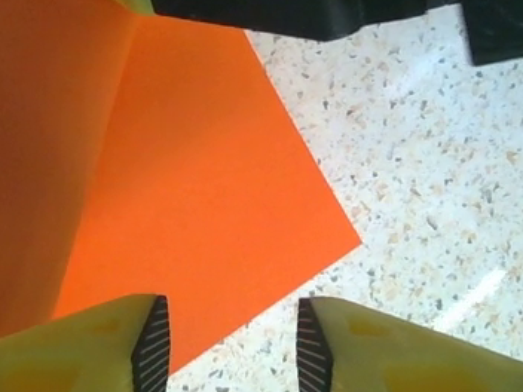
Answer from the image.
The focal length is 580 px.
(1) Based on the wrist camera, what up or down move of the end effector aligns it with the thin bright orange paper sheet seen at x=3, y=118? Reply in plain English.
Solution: A correction of 1.2 cm up.
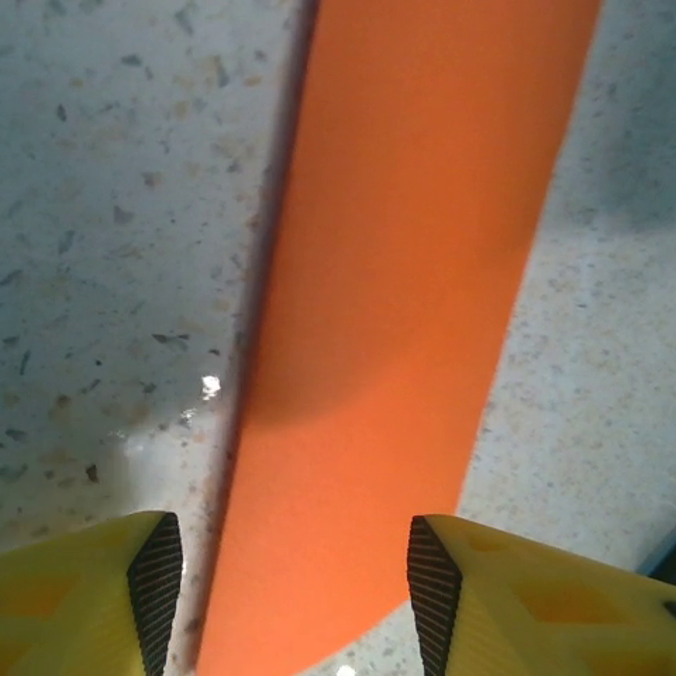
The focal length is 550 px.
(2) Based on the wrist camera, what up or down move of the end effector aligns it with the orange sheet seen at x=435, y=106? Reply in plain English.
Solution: A correction of 6.4 cm up.
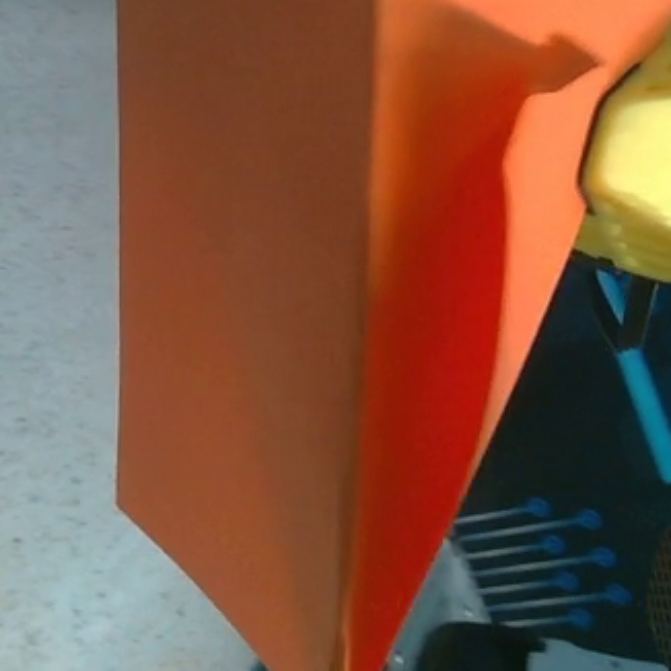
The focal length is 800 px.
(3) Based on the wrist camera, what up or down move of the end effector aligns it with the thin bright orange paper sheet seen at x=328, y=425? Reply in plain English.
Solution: A correction of 0.9 cm up.
